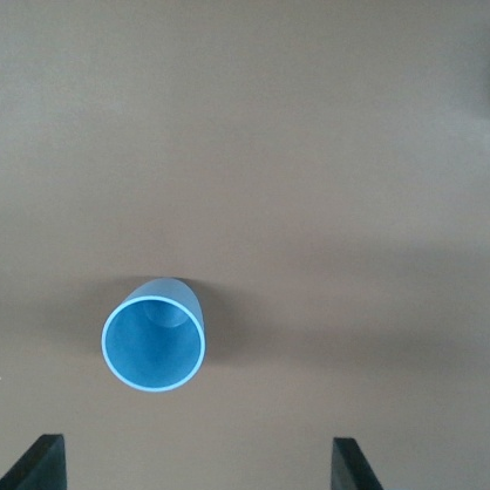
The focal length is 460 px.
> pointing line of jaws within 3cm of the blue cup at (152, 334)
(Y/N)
N
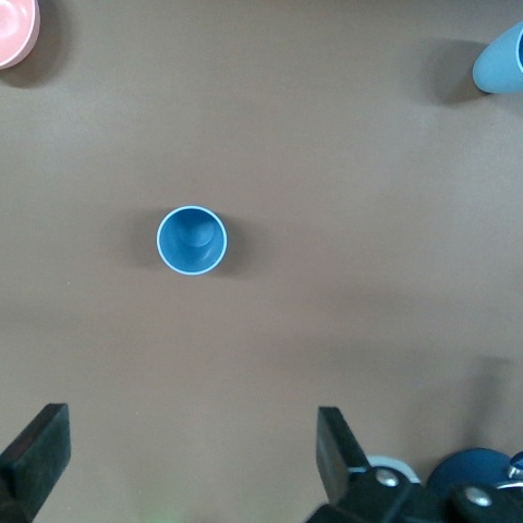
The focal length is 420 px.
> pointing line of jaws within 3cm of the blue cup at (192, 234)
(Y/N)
N
